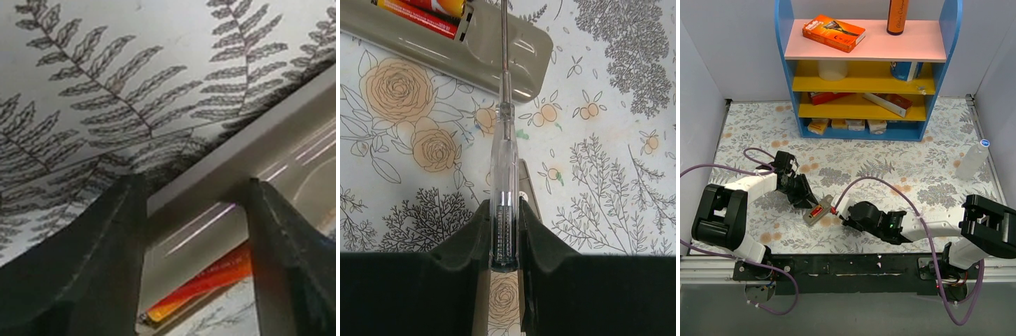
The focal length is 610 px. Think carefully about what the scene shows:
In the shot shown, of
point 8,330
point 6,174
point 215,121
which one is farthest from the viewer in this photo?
point 215,121

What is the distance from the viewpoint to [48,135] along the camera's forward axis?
126 millimetres

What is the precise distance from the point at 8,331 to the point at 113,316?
0.202ft

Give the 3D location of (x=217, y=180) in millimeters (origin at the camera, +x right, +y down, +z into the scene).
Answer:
(12, 3, 149)

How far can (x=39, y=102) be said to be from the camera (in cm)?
11.8

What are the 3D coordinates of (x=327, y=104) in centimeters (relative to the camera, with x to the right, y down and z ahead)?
(3.9, -1.6, 14.5)

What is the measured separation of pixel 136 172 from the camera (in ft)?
0.498

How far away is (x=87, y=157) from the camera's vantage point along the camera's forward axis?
138 mm

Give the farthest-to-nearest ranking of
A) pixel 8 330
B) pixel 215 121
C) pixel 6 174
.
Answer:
pixel 215 121 > pixel 6 174 > pixel 8 330

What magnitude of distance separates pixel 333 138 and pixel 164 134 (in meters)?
0.042

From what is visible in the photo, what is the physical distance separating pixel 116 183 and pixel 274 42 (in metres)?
0.048

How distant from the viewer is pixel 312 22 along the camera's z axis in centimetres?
13.8

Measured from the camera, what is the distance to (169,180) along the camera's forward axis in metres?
0.162

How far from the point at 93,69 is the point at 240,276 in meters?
0.081

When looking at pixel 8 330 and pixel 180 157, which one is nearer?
pixel 8 330

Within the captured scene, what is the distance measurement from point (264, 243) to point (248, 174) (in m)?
0.026

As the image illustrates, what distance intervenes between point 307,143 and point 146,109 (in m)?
0.041

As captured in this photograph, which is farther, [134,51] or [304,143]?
[304,143]

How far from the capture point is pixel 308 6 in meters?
0.134

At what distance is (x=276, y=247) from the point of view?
0.108 m

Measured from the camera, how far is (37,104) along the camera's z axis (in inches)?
4.65

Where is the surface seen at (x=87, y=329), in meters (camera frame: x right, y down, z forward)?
(-0.012, 0.023, 0.092)

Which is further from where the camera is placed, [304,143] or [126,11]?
[304,143]
